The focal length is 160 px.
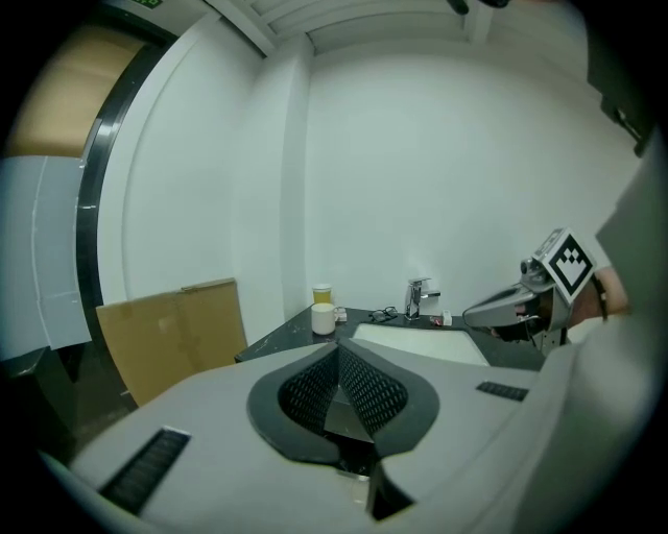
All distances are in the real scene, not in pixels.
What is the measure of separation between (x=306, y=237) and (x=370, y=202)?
365 mm

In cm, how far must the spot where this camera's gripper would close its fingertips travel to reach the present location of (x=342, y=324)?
52.7

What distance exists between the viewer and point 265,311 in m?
0.70

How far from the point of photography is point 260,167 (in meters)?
0.64

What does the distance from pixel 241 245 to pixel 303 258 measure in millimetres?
320

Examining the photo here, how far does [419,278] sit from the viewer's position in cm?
62.9

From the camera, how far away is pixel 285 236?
2.189 ft

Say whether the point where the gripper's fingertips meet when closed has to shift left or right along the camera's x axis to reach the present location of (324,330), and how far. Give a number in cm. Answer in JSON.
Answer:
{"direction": "left", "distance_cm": 5.0}

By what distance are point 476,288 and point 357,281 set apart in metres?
0.56

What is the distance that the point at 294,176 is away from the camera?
699mm

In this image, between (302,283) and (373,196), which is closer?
(373,196)

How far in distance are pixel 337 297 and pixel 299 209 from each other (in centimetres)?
48.8

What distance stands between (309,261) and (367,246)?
313mm

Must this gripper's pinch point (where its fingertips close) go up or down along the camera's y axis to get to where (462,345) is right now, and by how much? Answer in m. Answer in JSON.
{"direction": "down", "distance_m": 0.218}

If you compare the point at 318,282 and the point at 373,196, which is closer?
the point at 373,196

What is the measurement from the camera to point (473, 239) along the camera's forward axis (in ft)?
1.85

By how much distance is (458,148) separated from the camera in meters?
0.53

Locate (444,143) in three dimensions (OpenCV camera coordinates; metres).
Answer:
(0.510, -0.571, 0.553)

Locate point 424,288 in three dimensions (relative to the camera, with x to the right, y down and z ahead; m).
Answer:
(0.393, 0.113, 0.650)

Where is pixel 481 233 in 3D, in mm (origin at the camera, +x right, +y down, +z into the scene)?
(644, -134, 548)

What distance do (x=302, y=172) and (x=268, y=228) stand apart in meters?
0.36

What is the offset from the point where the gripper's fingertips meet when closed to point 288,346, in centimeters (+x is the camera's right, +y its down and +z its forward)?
(-15.6, 20.6, 33.4)

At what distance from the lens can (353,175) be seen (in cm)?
70.8

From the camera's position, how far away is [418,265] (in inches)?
25.76
